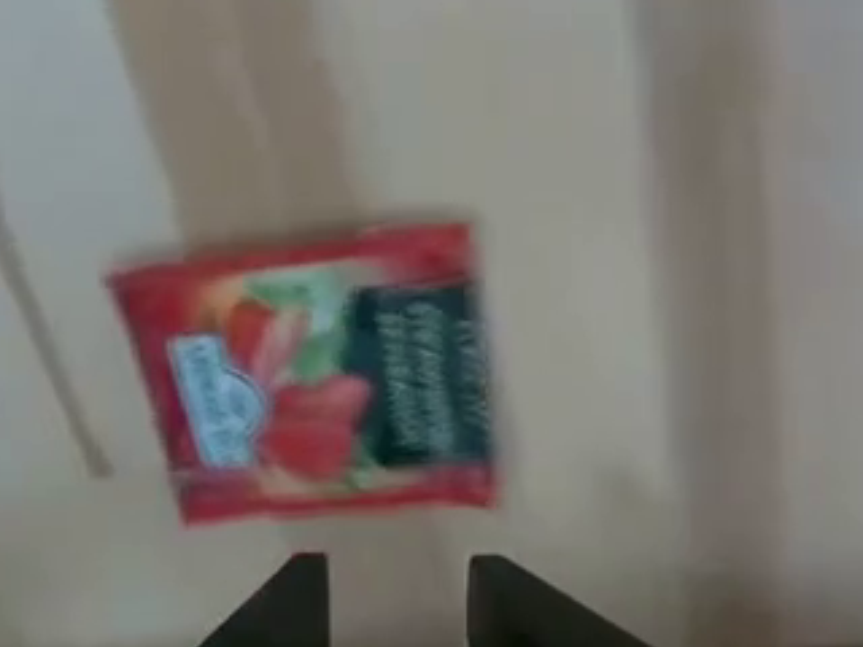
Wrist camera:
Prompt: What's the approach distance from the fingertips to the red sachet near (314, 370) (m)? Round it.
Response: 0.09 meters

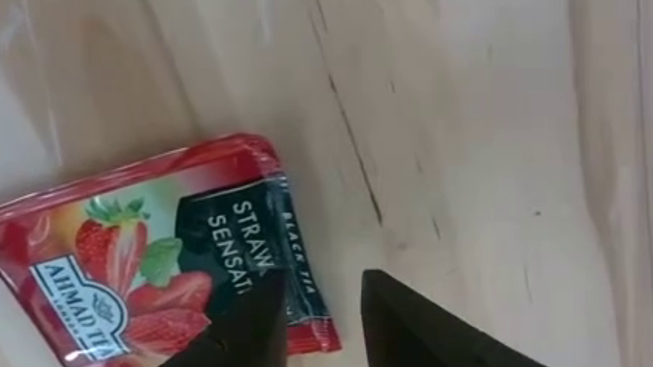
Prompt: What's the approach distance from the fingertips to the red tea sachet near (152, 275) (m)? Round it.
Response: 0.01 meters

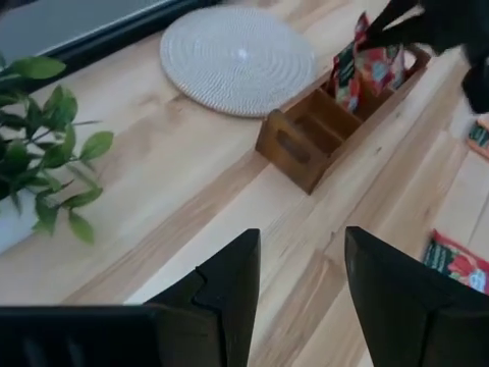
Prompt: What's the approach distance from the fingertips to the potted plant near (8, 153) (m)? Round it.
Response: 0.10 meters

